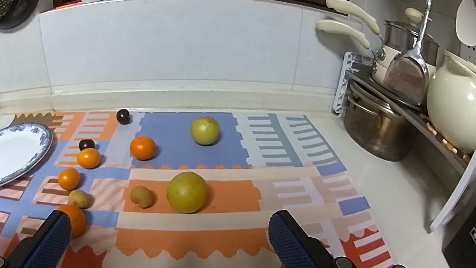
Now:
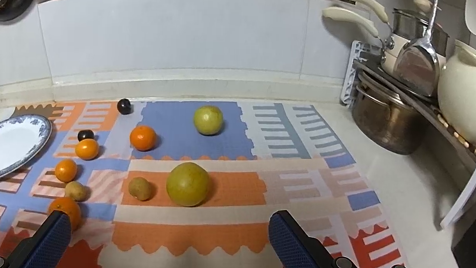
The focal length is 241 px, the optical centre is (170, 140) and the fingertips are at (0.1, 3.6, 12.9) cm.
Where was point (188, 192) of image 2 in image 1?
[187, 199]
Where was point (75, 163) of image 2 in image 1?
[78, 171]
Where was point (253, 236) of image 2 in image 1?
[248, 240]
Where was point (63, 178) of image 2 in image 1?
[66, 186]
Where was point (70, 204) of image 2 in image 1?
[75, 212]
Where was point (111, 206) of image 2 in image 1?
[113, 213]
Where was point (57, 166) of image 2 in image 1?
[60, 175]
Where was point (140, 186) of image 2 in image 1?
[141, 194]
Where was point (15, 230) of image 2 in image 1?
[20, 237]
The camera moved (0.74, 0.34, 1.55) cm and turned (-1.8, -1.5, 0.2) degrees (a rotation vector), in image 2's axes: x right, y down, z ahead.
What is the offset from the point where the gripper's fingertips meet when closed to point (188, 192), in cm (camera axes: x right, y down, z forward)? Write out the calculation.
Same point in image 1: (187, 199)
Lens distortion: small
With the camera's turn undone = (187, 199) rotated by (1.8, 1.5, -0.2) degrees = (193, 191)
Shift in x = 193 - 188 = 5 px, too small to triangulate
Depth ≈ 25.4 cm
Right of the camera = (x - centre x) × depth / focal length = (188 - 170) × 25.4 / 241 = 1.9 cm
Down from the camera = (y - centre y) × depth / focal length = (192 - 140) × 25.4 / 241 = 5.5 cm
Offset = (right, down, depth) - fingertips = (1.9, 5.5, 25.4) - (0.1, 3.6, 12.9) = (1.8, 1.9, 12.5) cm
Between the fingers? no
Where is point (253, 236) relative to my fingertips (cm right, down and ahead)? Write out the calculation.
Same point in image 1: (248, 240)
Lens distortion: too large to triangulate
Depth ≈ 23.3 cm
Right of the camera ≈ 8.9 cm
Down from the camera ≈ 10.2 cm
Offset = (right, down, depth) - fingertips = (8.9, 10.2, 23.3) - (0.1, 3.6, 12.9) = (8.8, 6.6, 10.4) cm
Between the fingers? no
